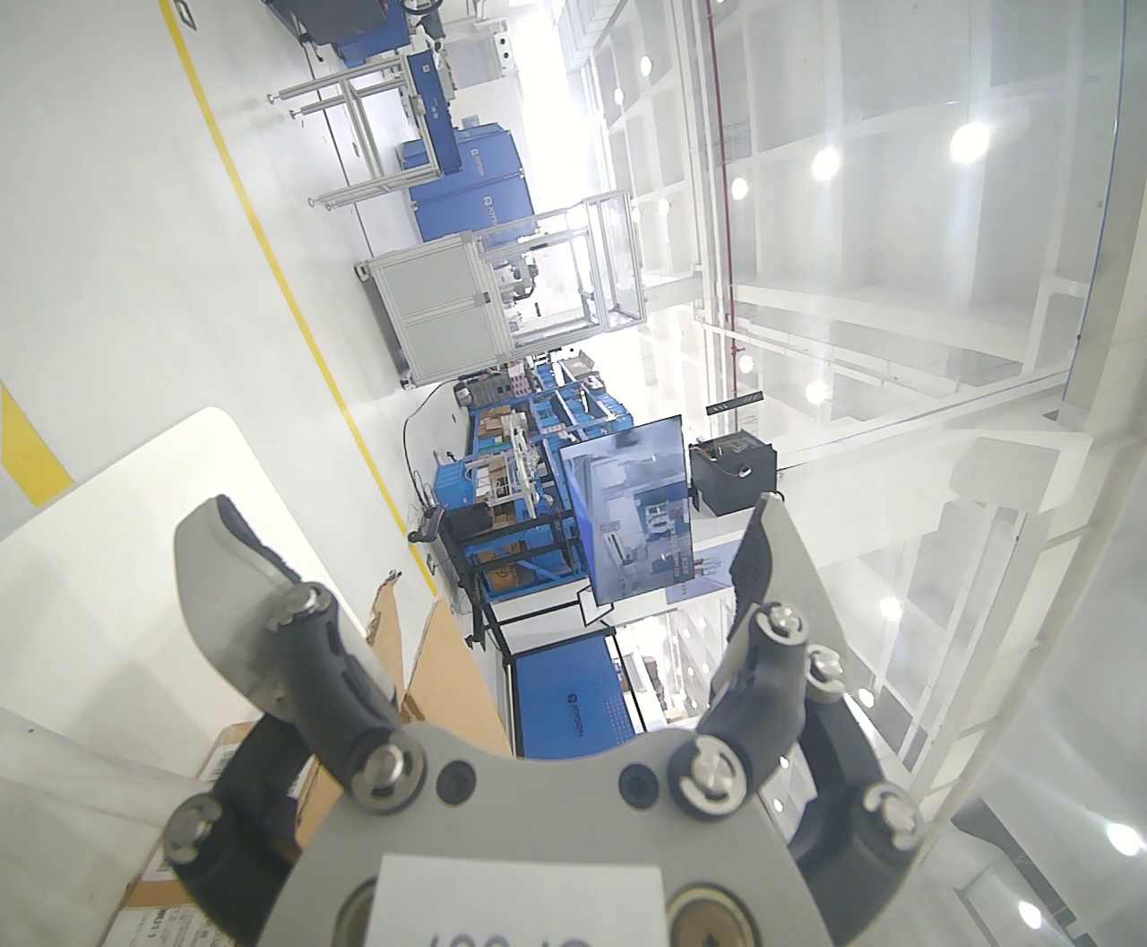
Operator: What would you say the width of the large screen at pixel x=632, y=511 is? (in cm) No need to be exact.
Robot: 78cm
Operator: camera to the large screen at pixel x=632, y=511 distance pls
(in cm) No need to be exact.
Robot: 295cm
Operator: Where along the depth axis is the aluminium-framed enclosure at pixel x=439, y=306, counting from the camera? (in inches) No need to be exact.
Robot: 120in
